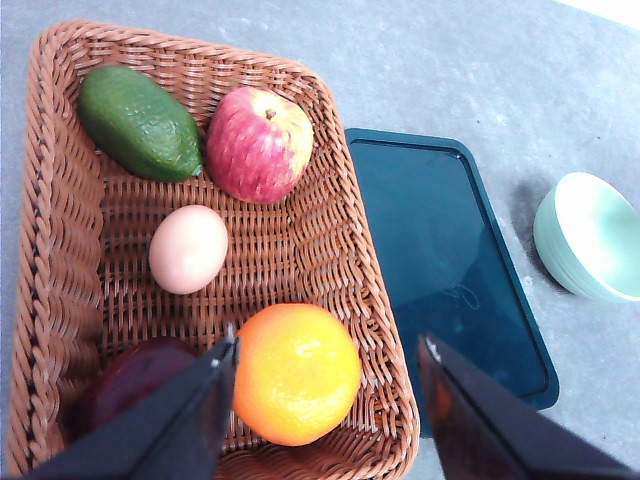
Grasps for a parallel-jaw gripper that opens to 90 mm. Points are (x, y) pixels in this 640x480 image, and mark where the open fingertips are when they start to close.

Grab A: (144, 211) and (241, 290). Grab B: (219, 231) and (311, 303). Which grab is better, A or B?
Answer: A

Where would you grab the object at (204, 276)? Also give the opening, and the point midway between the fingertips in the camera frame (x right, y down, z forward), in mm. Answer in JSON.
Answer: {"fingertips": [[134, 239], [232, 278]], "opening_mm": 65, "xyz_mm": [-95, 13, 293]}

